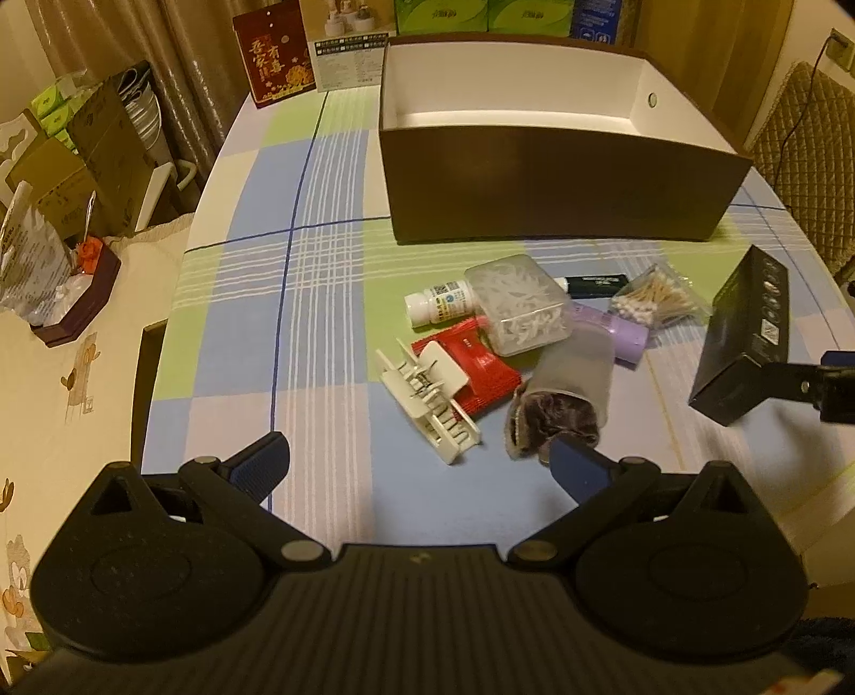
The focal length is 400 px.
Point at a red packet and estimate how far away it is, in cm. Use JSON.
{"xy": [271, 37], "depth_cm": 41.7}
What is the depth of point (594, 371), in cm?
23.5
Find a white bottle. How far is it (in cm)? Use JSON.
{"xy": [441, 302], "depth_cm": 28.6}
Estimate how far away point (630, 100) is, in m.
0.423
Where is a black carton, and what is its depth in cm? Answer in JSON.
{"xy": [749, 324], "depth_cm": 19.7}
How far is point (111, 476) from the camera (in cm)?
7.1
